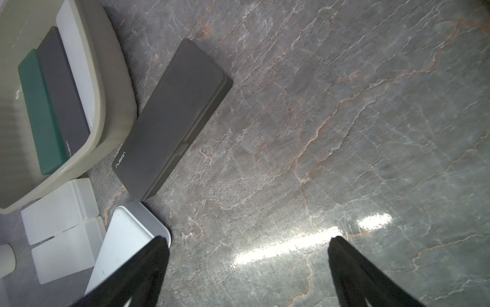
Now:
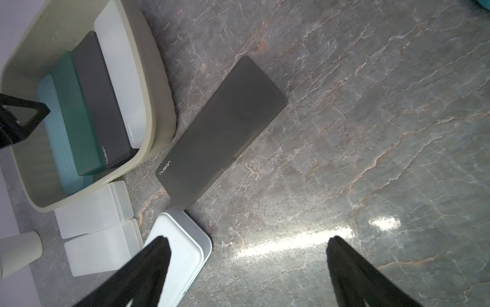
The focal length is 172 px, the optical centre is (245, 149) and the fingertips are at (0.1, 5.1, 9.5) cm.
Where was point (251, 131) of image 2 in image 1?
[196, 111]
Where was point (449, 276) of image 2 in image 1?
[397, 244]
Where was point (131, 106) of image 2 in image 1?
[89, 97]
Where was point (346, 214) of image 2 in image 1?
[295, 189]
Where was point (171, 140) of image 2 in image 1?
[130, 129]
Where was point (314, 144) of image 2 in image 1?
[260, 122]
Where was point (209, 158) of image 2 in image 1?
[160, 144]
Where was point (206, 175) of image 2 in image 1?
[158, 162]
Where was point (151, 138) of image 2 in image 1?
[100, 122]
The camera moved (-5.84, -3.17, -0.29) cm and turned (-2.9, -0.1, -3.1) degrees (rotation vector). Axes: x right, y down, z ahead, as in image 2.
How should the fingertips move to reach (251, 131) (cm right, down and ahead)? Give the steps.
Same point in image 1: (196, 111)
Lens distortion: small
Without the rotation = (196, 111) rotated by (2.9, 0.1, 3.1) degrees = (198, 99)
Disparity in x = 198 − 251 = -53 px
Pixels from centre = 198 − 245 = -47 px
Depth = (focal length × move right − pixels from centre × move ahead) / disparity = (172 × (-5.84) − (-47) × (-0.29)) / (-53) = (-1004.48 − 13.63) / (-53) = -1018.11 / (-53) = 19.2 cm
Right of the camera = (x − centre x) × depth / focal length = (251 − 245) × 19.2 / 172 = 0.7 cm
Down from the camera = (y − centre y) × depth / focal length = (131 − 149) × 19.2 / 172 = -2.0 cm
From the fingertips = (right, down, depth) − fingertips = (0.7, -2.0, 19.2) − (0.1, 5.1, 9.5) = (0.6, -7.1, 9.7) cm
Between the fingers? no
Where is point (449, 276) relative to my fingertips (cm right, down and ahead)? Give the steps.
Same point in image 1: (397, 244)
Lens distortion: small
Without the rotation = (397, 244) rotated by (2.9, 0.1, 3.1) degrees = (388, 241)
Disparity in x = 388 − 449 = -61 px
Pixels from centre = 388 − 245 = 143 px
Depth = (focal length × move right − pixels from centre × move ahead) / disparity = (172 × (-5.84) − 143 × (-0.29)) / (-61) = (-1004.48 − (-41.47)) / (-61) = -963.01 / (-61) = 15.8 cm
Right of the camera ≈ 18.8 cm
Down from the camera ≈ 10.9 cm
From the fingertips = (right, down, depth) − fingertips = (18.8, 10.9, 15.8) − (0.1, 5.1, 9.5) = (18.7, 5.8, 6.3) cm
Between the fingers? no
